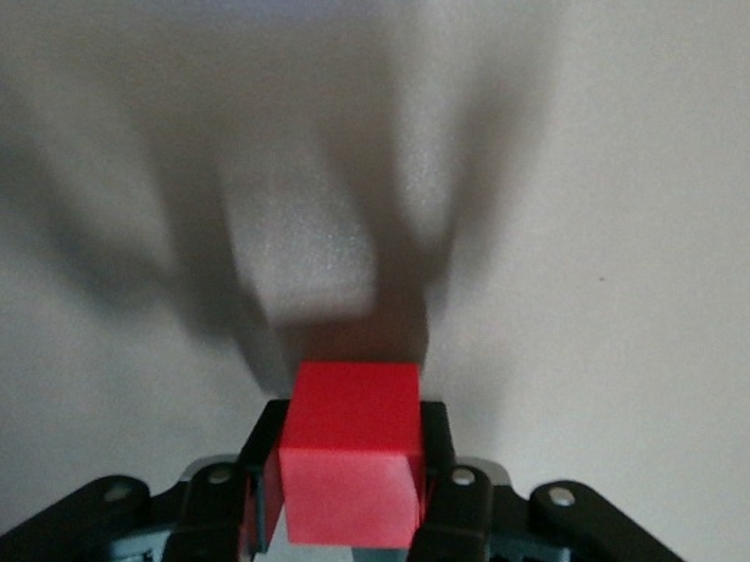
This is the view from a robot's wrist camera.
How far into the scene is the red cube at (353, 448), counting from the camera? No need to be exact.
13 centimeters
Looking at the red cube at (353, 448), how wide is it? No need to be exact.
3 centimeters
